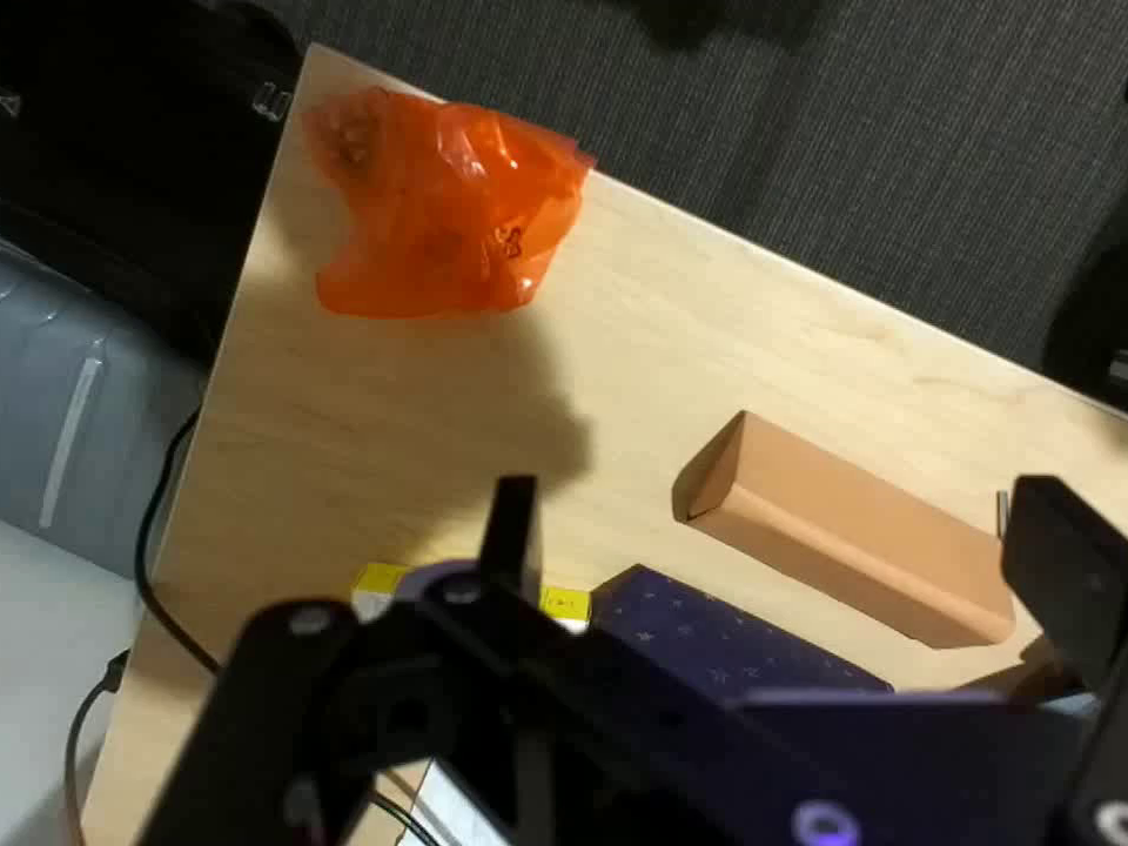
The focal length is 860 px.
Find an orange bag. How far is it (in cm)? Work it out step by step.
Location: (457, 180)
Edge pixels: (348, 205), (580, 189)
Apparent size = √((580 − 348)² + (205 − 189)²) = 233 px
True size ≈ 11.5 cm
Depth = focal length × true size ÷ apparent size = 860 × 11.5 ÷ 233 = 42.4 cm
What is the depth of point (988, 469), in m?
0.467
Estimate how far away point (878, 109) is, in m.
1.128
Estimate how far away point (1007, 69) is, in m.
1.108
